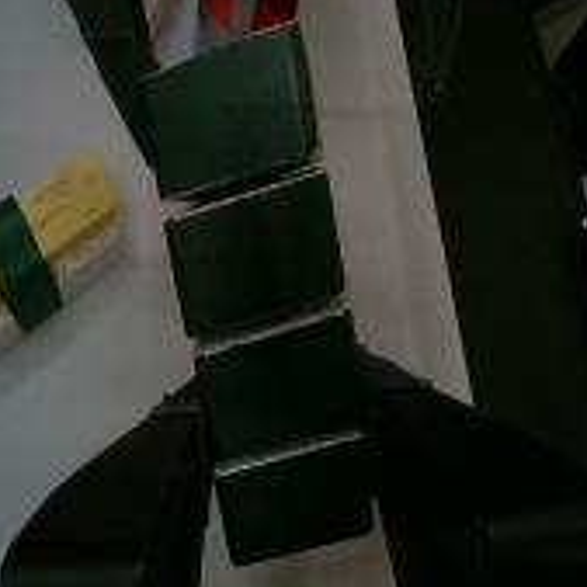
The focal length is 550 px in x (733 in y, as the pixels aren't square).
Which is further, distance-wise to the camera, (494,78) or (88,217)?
(494,78)

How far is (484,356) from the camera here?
0.31 meters

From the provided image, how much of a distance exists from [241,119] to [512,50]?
1.125 feet

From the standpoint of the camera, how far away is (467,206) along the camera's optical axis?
13.30 inches

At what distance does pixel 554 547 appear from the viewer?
0.240ft

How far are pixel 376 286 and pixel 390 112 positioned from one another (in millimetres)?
93

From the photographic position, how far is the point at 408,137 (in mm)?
343

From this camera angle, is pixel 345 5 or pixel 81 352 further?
pixel 345 5

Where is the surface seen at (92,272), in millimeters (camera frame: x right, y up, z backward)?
(-94, 7, -250)

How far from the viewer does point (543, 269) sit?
33.8cm

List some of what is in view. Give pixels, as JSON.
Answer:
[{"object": "green band", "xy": [26, 241]}, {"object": "roll", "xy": [262, 248]}]

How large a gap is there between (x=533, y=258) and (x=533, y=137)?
71 millimetres

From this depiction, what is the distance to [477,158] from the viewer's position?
13.85 inches

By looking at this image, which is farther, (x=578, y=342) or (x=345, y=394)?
(x=578, y=342)

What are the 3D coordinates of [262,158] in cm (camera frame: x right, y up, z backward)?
(-0.6, 2.0, -10.8)

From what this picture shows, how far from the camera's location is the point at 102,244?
244 millimetres

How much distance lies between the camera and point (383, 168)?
33.2 centimetres

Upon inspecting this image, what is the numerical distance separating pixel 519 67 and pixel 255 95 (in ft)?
1.10
